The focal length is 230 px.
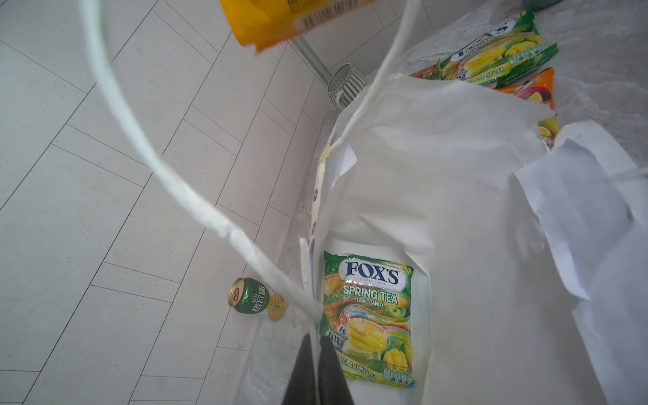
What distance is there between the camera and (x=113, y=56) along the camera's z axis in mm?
415

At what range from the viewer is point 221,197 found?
533 mm

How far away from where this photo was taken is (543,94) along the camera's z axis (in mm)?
288

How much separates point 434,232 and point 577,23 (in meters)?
0.373

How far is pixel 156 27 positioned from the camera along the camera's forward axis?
46.3 centimetres

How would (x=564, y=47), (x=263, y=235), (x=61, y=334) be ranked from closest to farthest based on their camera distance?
1. (x=564, y=47)
2. (x=61, y=334)
3. (x=263, y=235)

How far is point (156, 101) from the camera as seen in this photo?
0.456 m

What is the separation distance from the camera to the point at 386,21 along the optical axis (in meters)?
0.601

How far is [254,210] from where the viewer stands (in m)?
0.585

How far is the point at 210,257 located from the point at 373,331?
40.2 cm

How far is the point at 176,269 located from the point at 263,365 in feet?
0.853

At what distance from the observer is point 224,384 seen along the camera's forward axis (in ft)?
1.670

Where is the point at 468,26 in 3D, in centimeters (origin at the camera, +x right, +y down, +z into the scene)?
(32.3, -36.7, 47.0)

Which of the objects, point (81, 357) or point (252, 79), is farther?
point (252, 79)

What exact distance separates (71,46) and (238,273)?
488mm

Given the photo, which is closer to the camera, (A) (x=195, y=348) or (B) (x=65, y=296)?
(B) (x=65, y=296)

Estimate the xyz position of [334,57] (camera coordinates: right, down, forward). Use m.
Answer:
(0.067, -0.469, 0.721)

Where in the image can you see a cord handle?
(147, 154)
